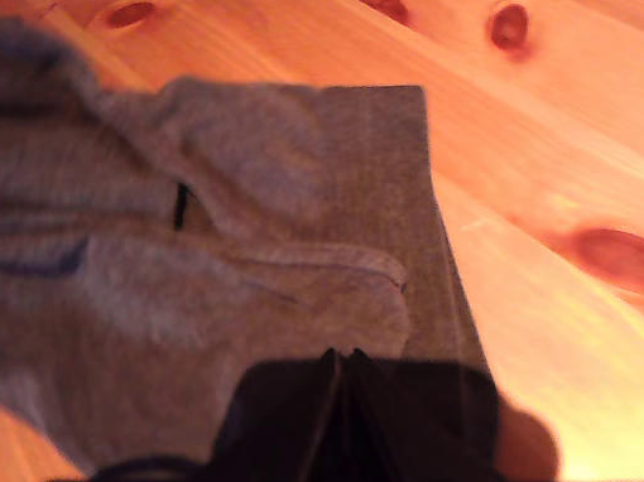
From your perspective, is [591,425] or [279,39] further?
[279,39]

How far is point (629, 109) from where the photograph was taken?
0.209 m

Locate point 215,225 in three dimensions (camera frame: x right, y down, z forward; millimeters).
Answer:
(-40, -6, 214)

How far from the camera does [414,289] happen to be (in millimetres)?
189

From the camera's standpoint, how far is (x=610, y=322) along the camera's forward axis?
0.179 metres

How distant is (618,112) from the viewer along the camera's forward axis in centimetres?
21.0

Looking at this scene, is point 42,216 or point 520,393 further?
point 42,216

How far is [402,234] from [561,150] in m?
0.067

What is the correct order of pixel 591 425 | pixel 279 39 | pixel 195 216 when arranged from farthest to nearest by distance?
pixel 279 39 > pixel 195 216 > pixel 591 425

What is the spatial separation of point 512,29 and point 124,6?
0.663ft

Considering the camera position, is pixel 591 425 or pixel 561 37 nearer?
pixel 591 425

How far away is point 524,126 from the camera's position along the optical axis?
21.7 centimetres

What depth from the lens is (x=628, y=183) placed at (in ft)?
0.647

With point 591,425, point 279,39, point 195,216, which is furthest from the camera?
point 279,39

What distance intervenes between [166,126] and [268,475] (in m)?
0.190

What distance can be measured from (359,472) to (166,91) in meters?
0.196

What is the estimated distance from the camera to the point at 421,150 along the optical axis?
0.720 feet

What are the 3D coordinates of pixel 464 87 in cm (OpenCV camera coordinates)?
(5.8, -6.2, 23.2)

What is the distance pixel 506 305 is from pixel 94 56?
24.0 cm

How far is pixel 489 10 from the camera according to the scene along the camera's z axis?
24.7cm

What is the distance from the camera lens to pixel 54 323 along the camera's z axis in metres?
0.212

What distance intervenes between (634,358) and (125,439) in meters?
0.162

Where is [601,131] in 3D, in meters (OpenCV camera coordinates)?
(0.102, -0.040, 0.208)
